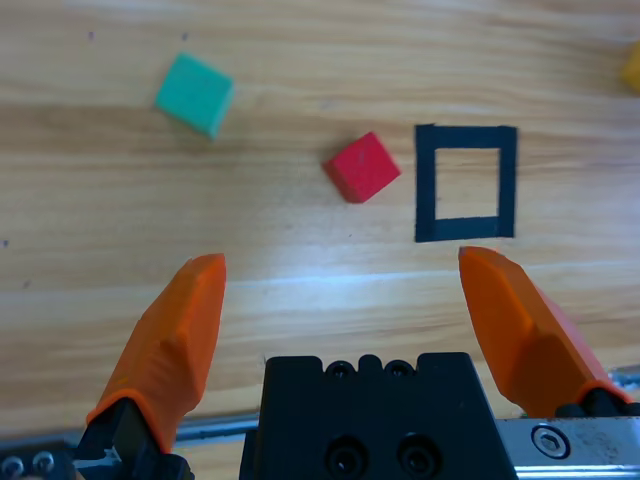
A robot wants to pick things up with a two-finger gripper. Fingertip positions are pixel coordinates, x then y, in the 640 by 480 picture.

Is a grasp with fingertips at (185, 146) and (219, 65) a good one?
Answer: Yes

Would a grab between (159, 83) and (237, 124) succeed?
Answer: Yes

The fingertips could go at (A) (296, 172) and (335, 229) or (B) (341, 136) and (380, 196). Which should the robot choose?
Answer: B

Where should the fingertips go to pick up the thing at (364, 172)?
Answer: [[315, 201], [399, 145]]

